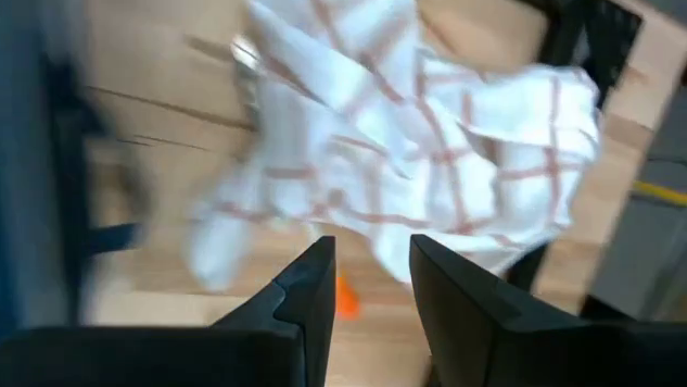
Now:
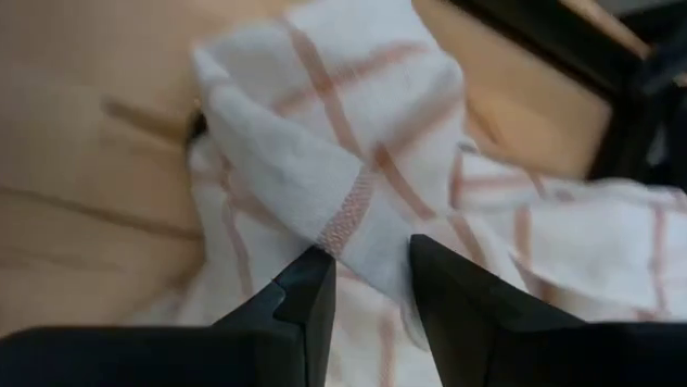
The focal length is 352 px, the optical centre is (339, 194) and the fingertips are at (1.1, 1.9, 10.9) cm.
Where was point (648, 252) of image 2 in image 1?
[549, 110]
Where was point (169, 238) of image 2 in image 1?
[234, 128]
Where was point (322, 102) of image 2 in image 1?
[324, 25]
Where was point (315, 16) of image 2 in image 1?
out of view
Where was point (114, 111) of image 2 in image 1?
[193, 44]
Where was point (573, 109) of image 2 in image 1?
[514, 21]
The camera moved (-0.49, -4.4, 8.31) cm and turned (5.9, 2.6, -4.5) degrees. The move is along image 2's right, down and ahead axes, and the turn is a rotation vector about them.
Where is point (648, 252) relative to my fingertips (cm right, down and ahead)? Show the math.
Match in image 1: (549, 110)
Lens distortion: small
With the camera's turn undone = (549, 110) rotated by (-5.9, -2.6, 4.5) degrees = (529, 164)
Parallax in x = 529 - 648 = -119 px
Pixels from centre = 529 - 339 = 190 px
Depth = (focal length * move right - pixels from centre * move ahead) / parallax = (352 * (-0.49) - 190 * 8.31) / (-119) = (-172.48 - 1578.9) / (-119) = -1751.38 / (-119) = 14.7 cm
Right of the camera ≈ 13.1 cm
Down from the camera ≈ 2.5 cm
Offset = (right, down, depth) - fingertips = (13.1, 2.5, 14.7) - (1.1, 1.9, 10.9) = (12.0, 0.6, 3.8) cm
Between the fingers? no
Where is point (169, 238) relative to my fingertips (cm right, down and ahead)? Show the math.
Match in image 1: (234, 128)
Lens distortion: small
With the camera's turn undone = (234, 128) rotated by (-5.9, -2.6, 4.5) degrees = (222, 156)
Parallax in y = 156 - 238 = -82 px
Pixels from centre = 156 - 194 = -38 px
Depth = (focal length * move down - pixels from centre * move ahead) / parallax = (352 * (-4.4) - (-38) * 8.31) / (-82) = (-1548.8 - (-315.78)) / (-82) = -1233.02 / (-82) = 15.0 cm
Right of the camera = (x - centre x) * depth / focal length = (169 - 339) * 15.0 / 352 = -7.2 cm
Down from the camera = (y - centre y) * depth / focal length = (238 - 194) * 15.0 / 352 = 1.9 cm
Offset = (right, down, depth) - fingertips = (-7.2, 1.9, 15.0) - (1.1, 1.9, 10.9) = (-8.3, 0.0, 4.1) cm
Between the fingers? no
